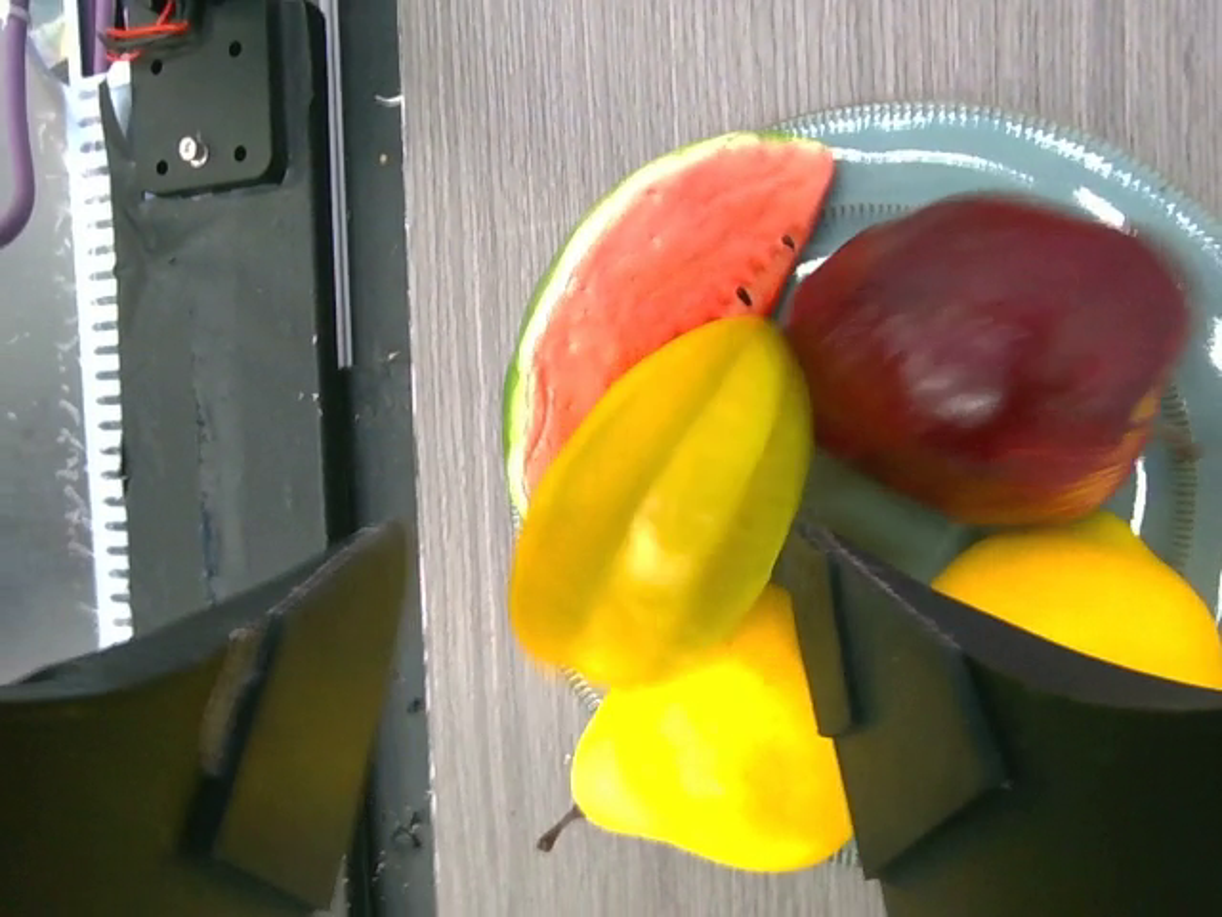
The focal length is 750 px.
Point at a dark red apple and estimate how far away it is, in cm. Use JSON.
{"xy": [986, 363], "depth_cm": 15.3}
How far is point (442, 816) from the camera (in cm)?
28.7
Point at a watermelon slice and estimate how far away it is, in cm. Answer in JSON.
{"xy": [659, 268], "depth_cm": 19.2}
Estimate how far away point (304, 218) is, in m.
0.29
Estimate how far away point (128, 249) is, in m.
0.32
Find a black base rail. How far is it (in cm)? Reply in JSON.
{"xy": [230, 287], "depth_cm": 30.2}
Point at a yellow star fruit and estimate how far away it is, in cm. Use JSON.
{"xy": [659, 507], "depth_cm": 15.8}
